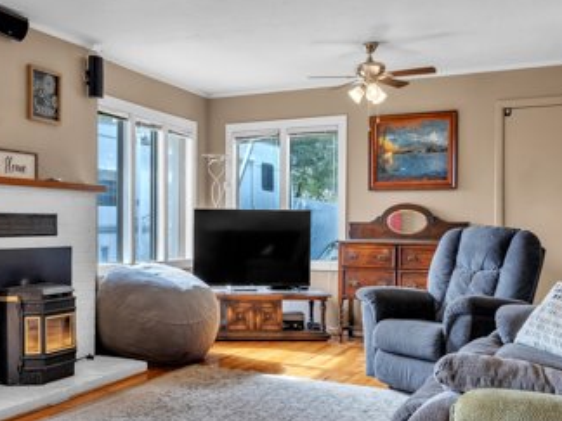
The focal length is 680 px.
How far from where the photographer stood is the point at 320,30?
16.5 feet

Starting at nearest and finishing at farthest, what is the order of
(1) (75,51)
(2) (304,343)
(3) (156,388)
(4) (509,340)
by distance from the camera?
(4) (509,340)
(3) (156,388)
(1) (75,51)
(2) (304,343)

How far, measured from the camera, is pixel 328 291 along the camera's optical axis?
267 inches

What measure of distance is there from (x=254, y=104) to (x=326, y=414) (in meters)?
4.15

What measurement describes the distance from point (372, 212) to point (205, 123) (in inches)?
80.7

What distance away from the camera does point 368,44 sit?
210 inches

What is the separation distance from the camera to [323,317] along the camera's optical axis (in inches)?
256

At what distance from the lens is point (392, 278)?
619 centimetres

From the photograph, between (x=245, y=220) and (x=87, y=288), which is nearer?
(x=87, y=288)

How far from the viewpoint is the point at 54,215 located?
4526 millimetres

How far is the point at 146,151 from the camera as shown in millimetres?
6419

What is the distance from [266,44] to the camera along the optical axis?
5.36 m

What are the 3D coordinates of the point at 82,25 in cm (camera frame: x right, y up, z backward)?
(-140, 130, -475)

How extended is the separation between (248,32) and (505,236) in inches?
88.8

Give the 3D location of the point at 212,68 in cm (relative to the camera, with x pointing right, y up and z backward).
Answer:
(-62, 126, -615)

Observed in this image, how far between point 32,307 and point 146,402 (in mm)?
905

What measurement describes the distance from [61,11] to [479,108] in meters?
3.73

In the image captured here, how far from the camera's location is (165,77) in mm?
6455

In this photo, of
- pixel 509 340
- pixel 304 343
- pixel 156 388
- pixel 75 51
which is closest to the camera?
pixel 509 340

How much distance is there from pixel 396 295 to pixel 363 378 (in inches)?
28.1

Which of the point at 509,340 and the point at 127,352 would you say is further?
the point at 127,352

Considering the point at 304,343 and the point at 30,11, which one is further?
the point at 304,343

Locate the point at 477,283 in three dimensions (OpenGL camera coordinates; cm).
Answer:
(122, -47, -441)
